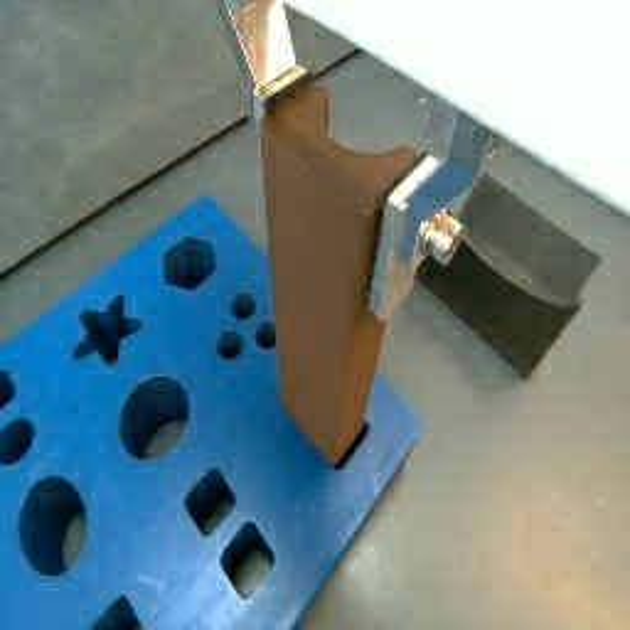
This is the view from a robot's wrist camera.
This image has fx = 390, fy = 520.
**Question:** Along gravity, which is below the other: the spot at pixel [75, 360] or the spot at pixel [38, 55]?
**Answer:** the spot at pixel [75, 360]

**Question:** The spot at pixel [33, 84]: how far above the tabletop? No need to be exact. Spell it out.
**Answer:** seventy-eight millimetres

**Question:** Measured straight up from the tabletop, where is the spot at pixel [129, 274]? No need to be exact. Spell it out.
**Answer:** forty-nine millimetres

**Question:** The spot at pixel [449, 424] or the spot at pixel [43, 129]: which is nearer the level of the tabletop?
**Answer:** the spot at pixel [449, 424]

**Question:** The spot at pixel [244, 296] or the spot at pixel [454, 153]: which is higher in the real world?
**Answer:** the spot at pixel [454, 153]

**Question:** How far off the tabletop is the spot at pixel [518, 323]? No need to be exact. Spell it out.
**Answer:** thirty-four millimetres

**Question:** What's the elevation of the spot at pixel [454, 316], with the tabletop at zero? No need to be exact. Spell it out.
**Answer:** zero millimetres

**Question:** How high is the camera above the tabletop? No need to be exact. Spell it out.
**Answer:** two hundred seventy-one millimetres

